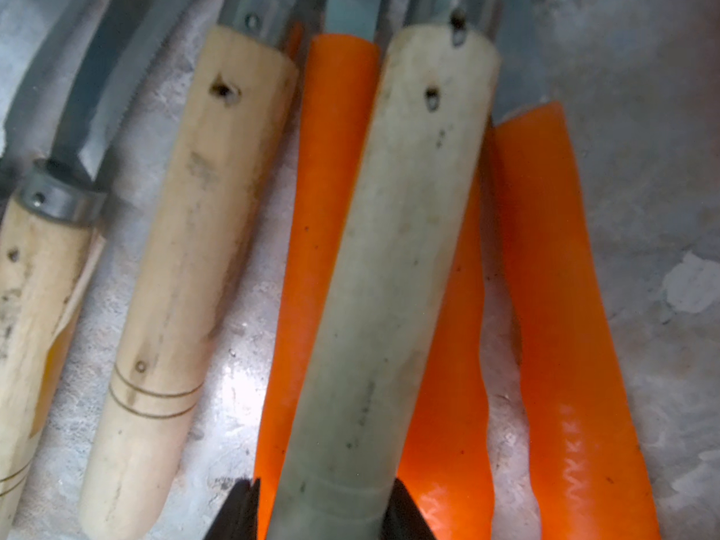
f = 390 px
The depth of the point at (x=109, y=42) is 3.3 inches.
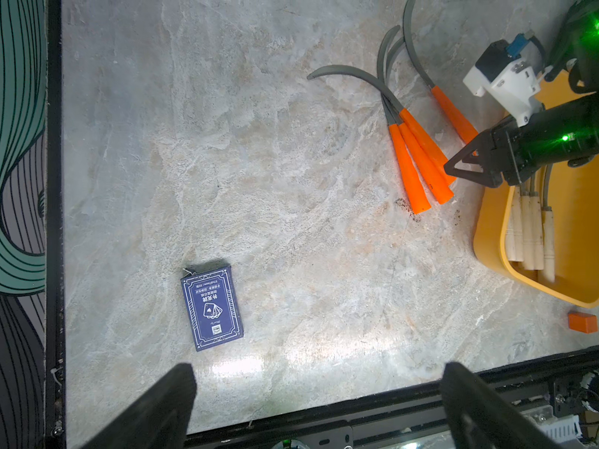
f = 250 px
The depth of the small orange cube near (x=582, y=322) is 17.5 inches.
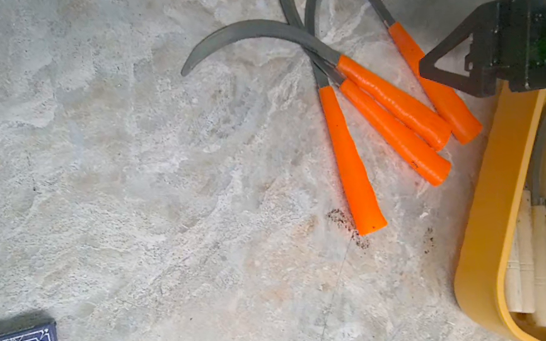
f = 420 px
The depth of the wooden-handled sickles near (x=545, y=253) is 20.5 inches.
